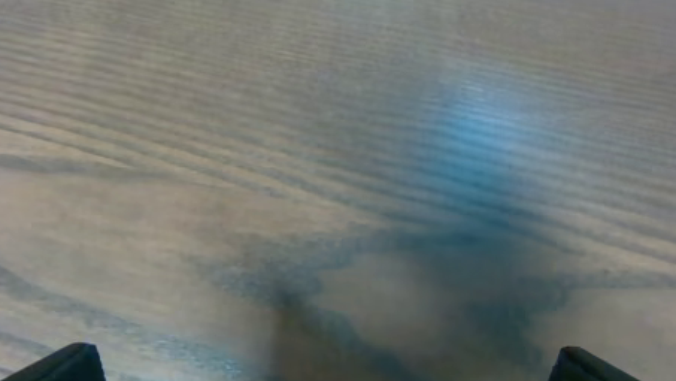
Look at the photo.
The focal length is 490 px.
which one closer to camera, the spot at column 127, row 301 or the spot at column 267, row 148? Of the spot at column 127, row 301 and the spot at column 267, row 148, the camera is closer to the spot at column 127, row 301.
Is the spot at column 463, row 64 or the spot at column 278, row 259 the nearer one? Of the spot at column 463, row 64 and the spot at column 278, row 259, the one in front from the camera's view is the spot at column 278, row 259.
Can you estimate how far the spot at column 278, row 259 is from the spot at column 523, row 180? The spot at column 523, row 180 and the spot at column 278, row 259 sit about 11.6 cm from each other.
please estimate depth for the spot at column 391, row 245 From the viewpoint of this photo, the spot at column 391, row 245 is 21.0 cm away.
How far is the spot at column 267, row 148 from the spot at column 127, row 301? Going straight from the spot at column 267, row 148 to the spot at column 127, row 301 covers 9.1 cm.
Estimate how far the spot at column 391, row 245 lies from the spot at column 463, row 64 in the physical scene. distance from the spot at column 463, row 64 to the spot at column 391, row 245 is roughly 10.6 cm
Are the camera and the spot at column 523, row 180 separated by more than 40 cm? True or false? false
